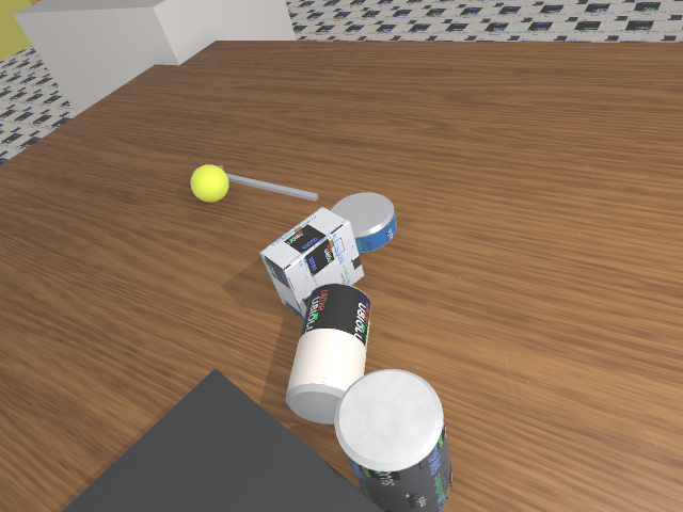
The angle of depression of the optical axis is 43 degrees.
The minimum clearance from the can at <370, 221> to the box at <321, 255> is 1.2 cm.
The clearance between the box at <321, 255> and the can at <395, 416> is 16.4 cm.
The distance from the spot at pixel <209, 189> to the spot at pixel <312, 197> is 15.5 cm.
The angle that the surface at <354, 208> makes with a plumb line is 90 degrees.
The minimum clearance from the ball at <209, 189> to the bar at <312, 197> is 1.9 cm.
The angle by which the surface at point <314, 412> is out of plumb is 0 degrees.
